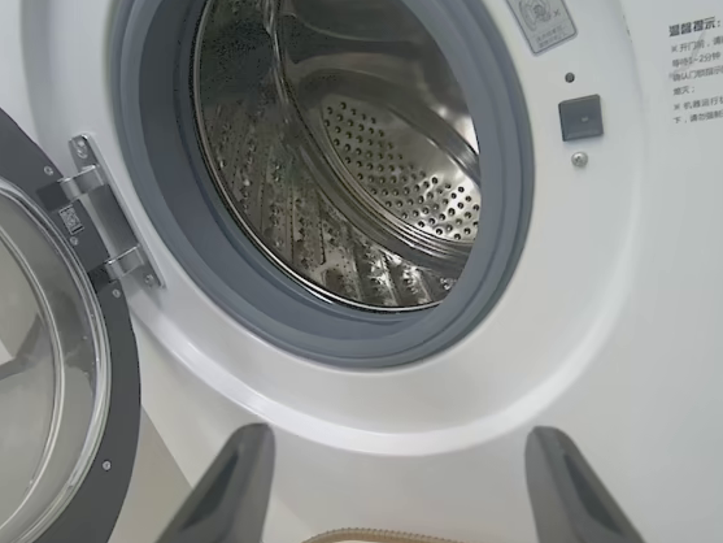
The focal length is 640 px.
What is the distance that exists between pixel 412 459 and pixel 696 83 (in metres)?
0.345

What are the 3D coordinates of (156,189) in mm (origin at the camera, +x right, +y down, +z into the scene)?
(-171, -66, 555)

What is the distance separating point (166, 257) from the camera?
1.931 feet

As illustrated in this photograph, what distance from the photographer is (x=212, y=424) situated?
0.642 meters

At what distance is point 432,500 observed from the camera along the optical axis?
0.542 metres

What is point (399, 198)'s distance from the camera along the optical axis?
0.857m

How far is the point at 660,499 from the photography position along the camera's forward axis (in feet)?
1.416

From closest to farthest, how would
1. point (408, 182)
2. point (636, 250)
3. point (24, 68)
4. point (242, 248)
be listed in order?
1. point (636, 250)
2. point (24, 68)
3. point (242, 248)
4. point (408, 182)

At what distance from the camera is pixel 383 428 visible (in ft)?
1.815

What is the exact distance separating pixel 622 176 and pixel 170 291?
407 millimetres

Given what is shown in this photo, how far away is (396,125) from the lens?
82.3cm

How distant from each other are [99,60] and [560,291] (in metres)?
0.383

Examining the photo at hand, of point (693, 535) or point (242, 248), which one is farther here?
point (242, 248)

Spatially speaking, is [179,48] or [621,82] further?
[179,48]

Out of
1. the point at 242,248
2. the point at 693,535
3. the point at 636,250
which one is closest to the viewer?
the point at 636,250

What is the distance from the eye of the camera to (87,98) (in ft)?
1.786

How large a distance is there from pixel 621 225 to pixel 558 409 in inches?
5.31

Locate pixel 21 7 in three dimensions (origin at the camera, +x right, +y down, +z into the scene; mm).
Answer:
(-250, -190, 511)

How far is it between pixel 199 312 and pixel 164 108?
6.86 inches

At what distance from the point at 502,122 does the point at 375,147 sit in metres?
0.468

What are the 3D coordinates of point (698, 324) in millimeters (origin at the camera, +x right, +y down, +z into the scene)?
(196, 30, 368)

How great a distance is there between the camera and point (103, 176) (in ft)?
1.872

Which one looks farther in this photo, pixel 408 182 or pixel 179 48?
pixel 408 182
